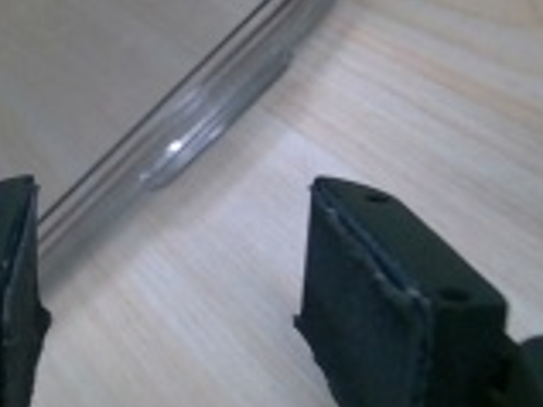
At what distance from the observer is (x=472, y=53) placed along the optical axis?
6.33 inches

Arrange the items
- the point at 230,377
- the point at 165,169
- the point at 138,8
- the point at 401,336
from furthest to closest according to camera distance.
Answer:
the point at 138,8
the point at 165,169
the point at 230,377
the point at 401,336

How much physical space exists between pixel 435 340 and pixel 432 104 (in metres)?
0.089

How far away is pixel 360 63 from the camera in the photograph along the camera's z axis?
6.52 inches

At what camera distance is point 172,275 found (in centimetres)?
15.1

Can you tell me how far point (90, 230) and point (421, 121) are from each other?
7.2 cm

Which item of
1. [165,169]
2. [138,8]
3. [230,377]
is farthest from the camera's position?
[138,8]

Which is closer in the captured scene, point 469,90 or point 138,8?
point 469,90

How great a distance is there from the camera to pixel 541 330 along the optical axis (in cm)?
13.3

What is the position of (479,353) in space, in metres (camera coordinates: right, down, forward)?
(0.019, 0.014, 0.077)

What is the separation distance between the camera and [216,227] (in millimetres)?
154

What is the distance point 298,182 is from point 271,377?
40 millimetres

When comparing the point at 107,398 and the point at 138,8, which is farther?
the point at 138,8

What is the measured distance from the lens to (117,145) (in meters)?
0.169

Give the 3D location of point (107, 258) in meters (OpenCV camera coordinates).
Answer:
(-0.035, 0.012, 0.156)

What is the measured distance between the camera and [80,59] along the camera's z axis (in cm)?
18.4

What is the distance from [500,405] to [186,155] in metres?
0.100

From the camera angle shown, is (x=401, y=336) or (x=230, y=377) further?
(x=230, y=377)

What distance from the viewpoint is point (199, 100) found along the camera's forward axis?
169 millimetres

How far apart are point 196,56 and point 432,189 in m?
0.063

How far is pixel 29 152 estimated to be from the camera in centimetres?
17.4

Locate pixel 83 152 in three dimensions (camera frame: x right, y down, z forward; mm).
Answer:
(-44, -12, 170)

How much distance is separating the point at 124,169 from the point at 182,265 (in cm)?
2.8
